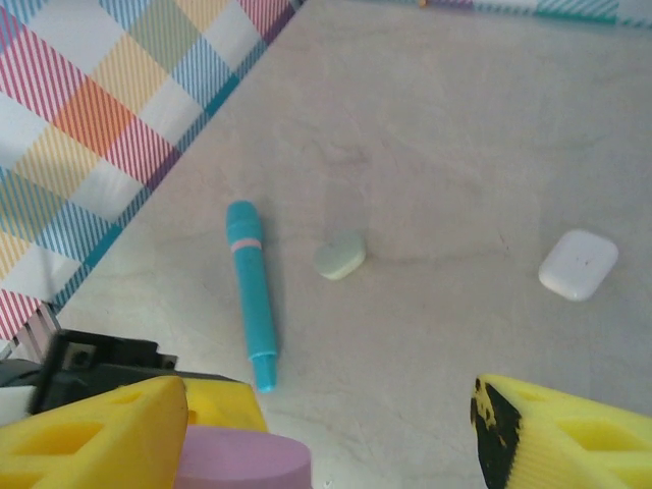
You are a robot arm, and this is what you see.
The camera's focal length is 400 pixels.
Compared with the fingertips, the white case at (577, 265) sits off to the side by eight inches right.
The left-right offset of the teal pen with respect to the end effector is three inches left.
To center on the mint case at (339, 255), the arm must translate right.
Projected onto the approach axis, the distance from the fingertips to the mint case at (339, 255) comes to twelve inches.
